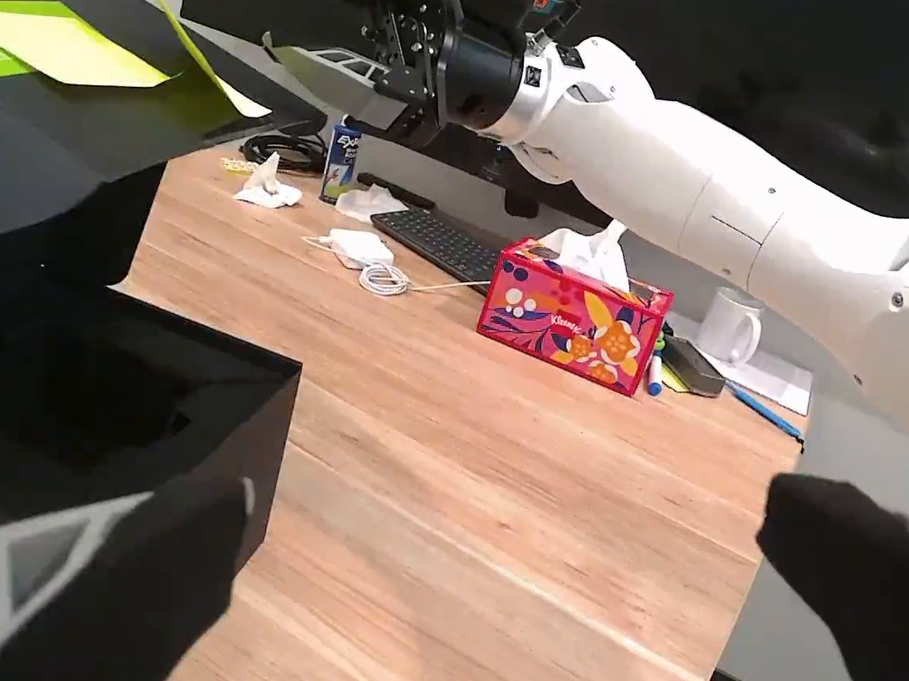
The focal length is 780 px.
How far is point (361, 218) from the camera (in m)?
1.371
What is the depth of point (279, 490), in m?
0.631
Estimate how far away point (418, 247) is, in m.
1.281
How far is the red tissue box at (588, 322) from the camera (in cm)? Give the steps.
Actual size ≈ 23.2 cm
Edge pixels: (487, 284), (654, 347)
Apparent size = sqrt((654 - 487)^2 + (347 - 284)^2) = 178 px
Depth = focal length * actual size / apparent size = 780 * 23.2 / 178 = 101.7 cm
